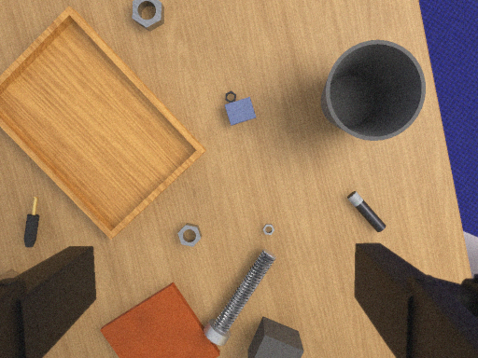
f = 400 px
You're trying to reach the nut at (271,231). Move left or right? Relative to the end effector, the nut at (271,231) falls on the right.
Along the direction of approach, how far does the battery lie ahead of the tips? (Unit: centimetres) To be level with the battery, the gripper must still advance 23 centimetres.
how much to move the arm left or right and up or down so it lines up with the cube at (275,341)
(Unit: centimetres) You point straight at the cube at (275,341) after moving 4 centimetres to the right and 13 centimetres down.
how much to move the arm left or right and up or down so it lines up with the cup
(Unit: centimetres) Relative to where the gripper currently aims, the cup lies 12 centimetres to the right and 9 centimetres up.
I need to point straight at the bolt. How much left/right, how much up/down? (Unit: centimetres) To center the bolt on the tool axis, the gripper moves 0 centimetres to the right and 10 centimetres down.
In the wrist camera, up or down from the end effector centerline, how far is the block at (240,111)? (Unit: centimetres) For the arm to point straight at the block at (240,111), its up/down shift in the gripper's own frame is 7 centimetres up.
